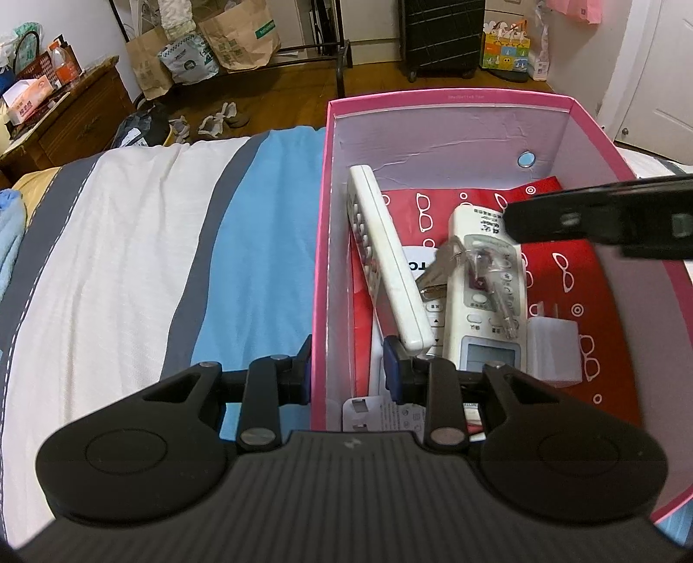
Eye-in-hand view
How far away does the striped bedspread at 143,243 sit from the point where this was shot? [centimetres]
30.1cm
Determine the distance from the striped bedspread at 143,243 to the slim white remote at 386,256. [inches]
11.0in
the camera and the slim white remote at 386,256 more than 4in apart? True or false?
True
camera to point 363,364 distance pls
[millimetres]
192mm
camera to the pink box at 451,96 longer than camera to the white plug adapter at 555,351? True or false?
True
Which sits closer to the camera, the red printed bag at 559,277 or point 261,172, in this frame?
The red printed bag at 559,277
